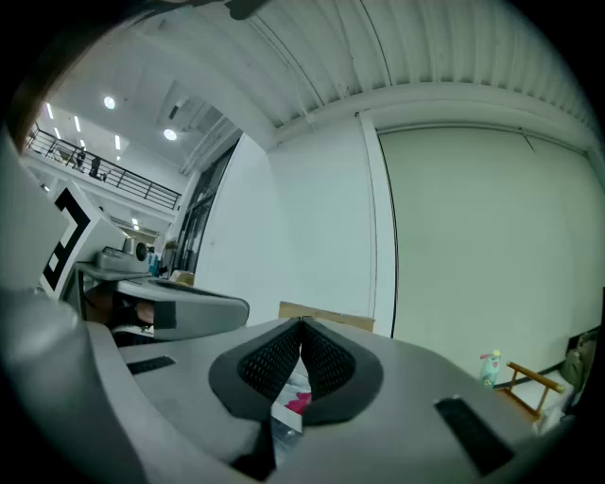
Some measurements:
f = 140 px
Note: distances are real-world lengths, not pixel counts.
**Question:** Can you estimate how far the spot at pixel (296,208) is from the spot at pixel (376,155)?
**Answer:** around 0.74 m

**Question:** Which one is more in the foreground, the spot at pixel (296,208) or the spot at pixel (206,276)?
**Answer:** the spot at pixel (296,208)

**Question:** How far does the spot at pixel (299,177) sit from the spot at pixel (212,184)?
**Answer:** around 3.31 m

